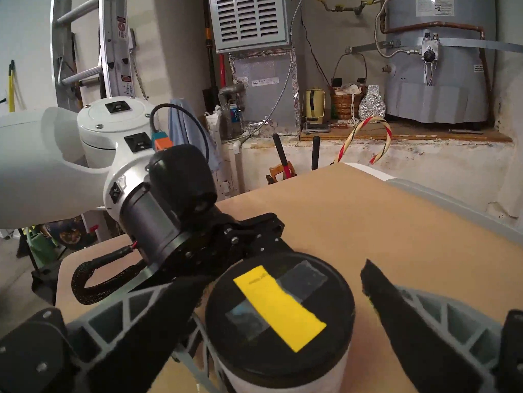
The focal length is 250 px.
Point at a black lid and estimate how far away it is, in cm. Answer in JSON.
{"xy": [262, 360], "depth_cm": 9.8}
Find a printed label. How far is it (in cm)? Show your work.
Position in the image: (274, 80)
Edge pixels: (251, 83), (279, 79)
Size in the image = √((279 − 251)² + (83 − 79)²) = 28 px
Actual size ≈ 15.2 cm
Distance = focal length × actual size / size in the image = 250 × 15.2 / 28 = 135.7 cm
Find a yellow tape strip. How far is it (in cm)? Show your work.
Position in the image: (292, 321)
Edge pixels: (263, 318), (289, 294)
Size in the image = √((289 − 263)² + (318 − 294)²) = 35 px
Actual size ≈ 1.7 cm
Distance = focal length × actual size / size in the image = 250 × 1.7 / 35 = 12.1 cm
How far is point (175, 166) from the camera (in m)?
0.142
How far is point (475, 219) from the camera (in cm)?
28.3
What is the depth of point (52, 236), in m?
1.402
